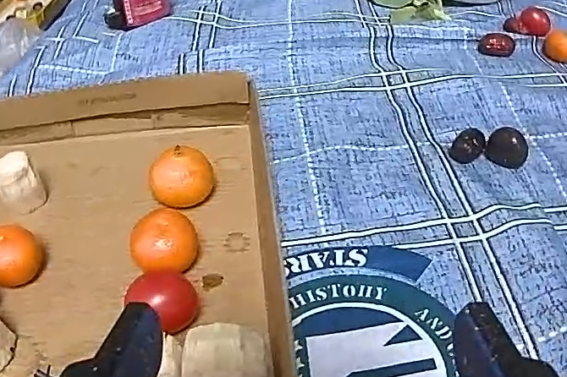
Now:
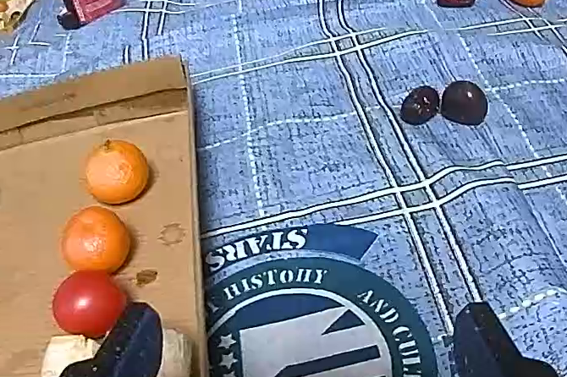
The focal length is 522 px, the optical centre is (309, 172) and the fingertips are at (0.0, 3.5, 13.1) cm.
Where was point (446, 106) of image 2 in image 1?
[491, 148]
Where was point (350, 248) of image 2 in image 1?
[407, 269]
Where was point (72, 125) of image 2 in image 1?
[127, 125]
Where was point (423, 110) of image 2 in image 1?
[471, 150]
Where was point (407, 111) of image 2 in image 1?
[456, 150]
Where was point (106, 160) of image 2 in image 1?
[175, 164]
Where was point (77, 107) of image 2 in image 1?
[135, 108]
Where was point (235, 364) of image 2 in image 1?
[302, 368]
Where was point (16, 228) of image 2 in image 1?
[69, 220]
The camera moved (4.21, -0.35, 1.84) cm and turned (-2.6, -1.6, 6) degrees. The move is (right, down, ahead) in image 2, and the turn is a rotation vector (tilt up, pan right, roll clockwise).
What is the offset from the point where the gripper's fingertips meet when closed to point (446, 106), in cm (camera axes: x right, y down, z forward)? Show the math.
In image 1: (491, 148)
Lens distortion: too large to triangulate
Depth by eye ≈ 29.4 cm
Right of the camera ≈ 8.0 cm
Down from the camera ≈ -3.9 cm
From the fingertips = (right, down, depth) - fingertips = (8.0, -3.9, 29.4) - (0.0, 3.5, 13.1) = (8.0, -7.4, 16.3) cm
Between the fingers? no
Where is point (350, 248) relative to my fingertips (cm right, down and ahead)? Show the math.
In image 1: (407, 269)
Lens distortion: small
Corrected for the turn = (407, 269) rotated by (2.6, 1.6, -6) degrees = (430, 234)
Parallax in x = 430 - 350 = 80 px
Pixels from centre = 430 - 309 = 121 px
Depth = (focal length · move right - pixels from centre · move ahead) / parallax = (522 · 4.21 - 121 · 1.84) / 80 = (2197.62 - 222.64) / 80 = 1974.98 / 80 = 24.7 cm
Right of the camera = (x - centre x) · depth / focal length = (350 - 309) · 24.7 / 522 = 1.9 cm
Down from the camera = (y - centre y) · depth / focal length = (248 - 172) · 24.7 / 522 = 3.6 cm
From the fingertips = (right, down, depth) - fingertips = (1.9, 3.6, 24.7) - (0.0, 3.5, 13.1) = (1.9, 0.1, 11.6) cm
Between the fingers? no
